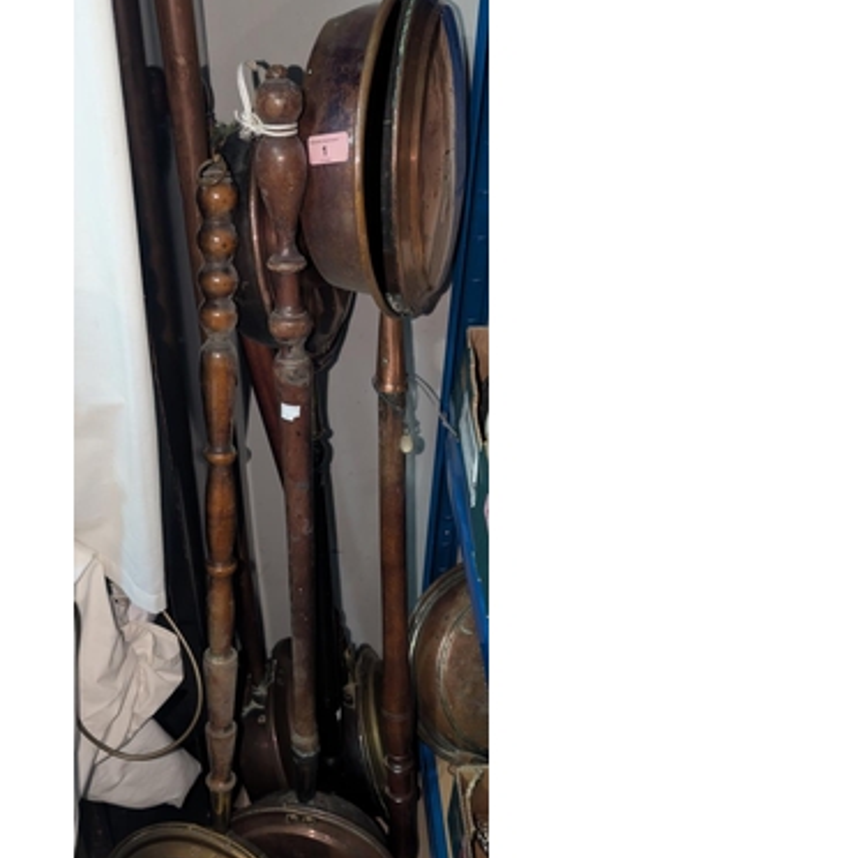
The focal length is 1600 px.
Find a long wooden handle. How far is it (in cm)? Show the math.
Position in the image: (296, 400)
Opposite edges: (275, 68), (310, 794)
Size in the image = sqrt((310 - 275)^2 + (794 - 68)^2) = 727 px
Physical size ≈ 74.5 cm
Distance from the camera = focal length * physical size / size in the image = 1600 * 74.5 / 727 = 164.0 cm
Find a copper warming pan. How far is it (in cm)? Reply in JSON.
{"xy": [388, 148], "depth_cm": 148.1}
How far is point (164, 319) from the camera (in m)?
1.793
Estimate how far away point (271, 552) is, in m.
2.163
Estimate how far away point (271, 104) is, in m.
1.467
